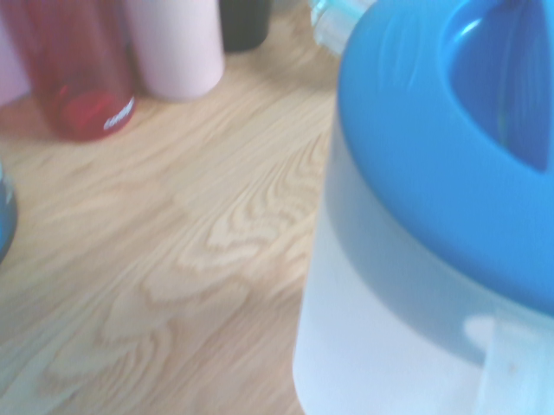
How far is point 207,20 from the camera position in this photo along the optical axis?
0.465 meters

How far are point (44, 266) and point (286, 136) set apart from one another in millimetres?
238

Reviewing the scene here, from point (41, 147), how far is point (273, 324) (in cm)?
26.8

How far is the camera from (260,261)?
0.424m

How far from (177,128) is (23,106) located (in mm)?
148

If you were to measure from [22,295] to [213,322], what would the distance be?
145 mm

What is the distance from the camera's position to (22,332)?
0.384 m

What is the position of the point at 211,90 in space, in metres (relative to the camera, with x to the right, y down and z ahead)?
(-0.067, -0.113, 0.528)

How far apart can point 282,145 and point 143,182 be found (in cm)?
13.2

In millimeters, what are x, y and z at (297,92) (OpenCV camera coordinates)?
(20, -113, 533)

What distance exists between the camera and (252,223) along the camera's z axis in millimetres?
444

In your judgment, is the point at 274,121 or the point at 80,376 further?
the point at 274,121

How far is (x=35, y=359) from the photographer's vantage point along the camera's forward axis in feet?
1.225

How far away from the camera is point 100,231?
1.423 ft

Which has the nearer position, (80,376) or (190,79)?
(80,376)

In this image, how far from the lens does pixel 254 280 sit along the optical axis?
414 millimetres

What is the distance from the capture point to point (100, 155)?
477mm

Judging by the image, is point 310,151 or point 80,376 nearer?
point 80,376

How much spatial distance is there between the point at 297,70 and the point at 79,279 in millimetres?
299

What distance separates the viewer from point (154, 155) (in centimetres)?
48.0

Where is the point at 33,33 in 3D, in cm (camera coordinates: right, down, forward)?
(-17.8, -12.4, 38.6)
